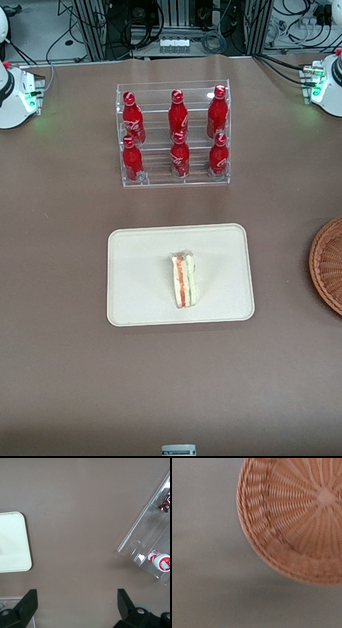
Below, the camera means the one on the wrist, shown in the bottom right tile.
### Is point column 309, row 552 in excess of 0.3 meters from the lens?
yes

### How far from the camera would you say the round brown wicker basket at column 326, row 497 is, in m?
0.589 meters

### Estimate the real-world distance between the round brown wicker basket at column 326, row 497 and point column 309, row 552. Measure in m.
0.104 meters

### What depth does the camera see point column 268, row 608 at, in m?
0.669 meters

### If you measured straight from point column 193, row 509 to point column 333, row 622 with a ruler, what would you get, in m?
0.339 meters

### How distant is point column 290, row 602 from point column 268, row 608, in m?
0.044 meters

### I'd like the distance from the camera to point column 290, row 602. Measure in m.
0.660 meters

